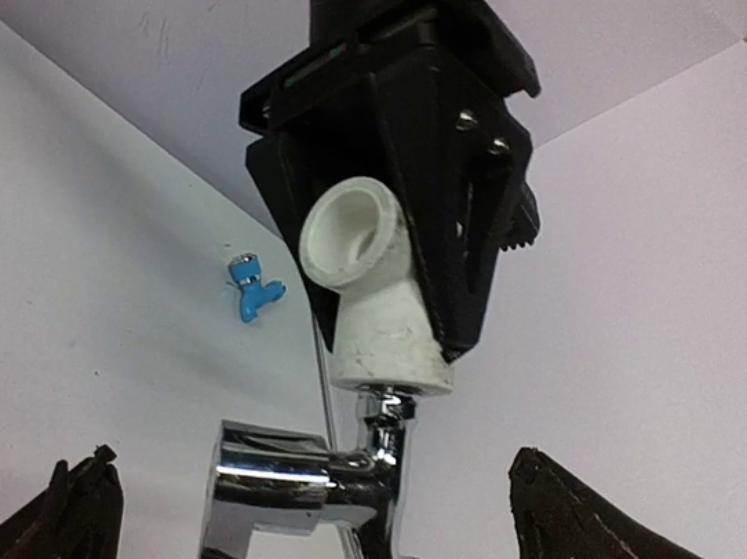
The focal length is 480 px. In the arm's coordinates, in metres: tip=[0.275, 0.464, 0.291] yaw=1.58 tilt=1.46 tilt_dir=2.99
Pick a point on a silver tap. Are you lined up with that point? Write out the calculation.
Silver tap: pixel (295, 477)
Going straight down, the gripper lands at: (251, 504)
Offset right in the image ≈ 0.006 m
Offset up in the image ≈ 0.007 m
Image right, in the arm's axes = (cos(yaw), sin(yaw)) = (cos(1.58), sin(1.58)) = (-0.009, 1.000)
Image up, in the arm's axes = (-sin(yaw), cos(yaw)) = (-1.000, -0.009)
Move = offset right * image right + offset up * image up = 0.006 * (-0.009, 1.000) + 0.007 * (-1.000, -0.009) = (-0.007, 0.006) m
New position = tip + move = (0.275, 0.464) + (-0.007, 0.006) = (0.268, 0.470) m
Length of the move = sqrt((-0.007)^2 + 0.006^2) = 0.009 m
Lined up (within 0.02 m)? 0.009 < 0.02, so yes
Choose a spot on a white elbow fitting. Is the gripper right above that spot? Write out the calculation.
White elbow fitting: pixel (371, 288)
Going straight down, the gripper lands at: (251, 504)
Offset right in the image ≈ -0.001 m
Offset up in the image ≈ 0.052 m
Image right, in the arm's axes = (cos(yaw), sin(yaw)) = (cos(1.58), sin(1.58)) = (-0.009, 1.000)
Image up, in the arm's axes = (-sin(yaw), cos(yaw)) = (-1.000, -0.009)
Move = offset right * image right + offset up * image up = -0.001 * (-0.009, 1.000) + 0.052 * (-1.000, -0.009) = (-0.052, -0.001) m
New position = tip + move = (0.275, 0.464) + (-0.052, -0.001) = (0.223, 0.463) m
Length of the move = sqrt((-0.052)^2 + (-0.001)^2) = 0.052 m
Lined up (within 0.02 m)? 0.052 >= 0.02, so no
